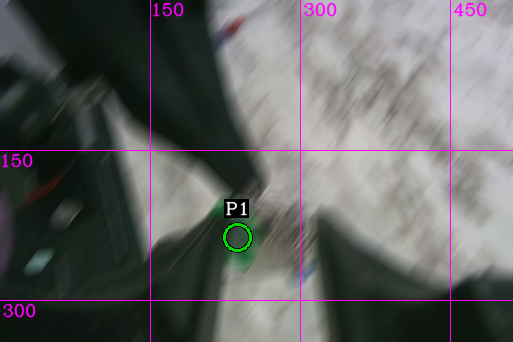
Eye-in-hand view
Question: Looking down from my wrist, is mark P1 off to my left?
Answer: Yes.

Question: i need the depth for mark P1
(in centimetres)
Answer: 16 cm.

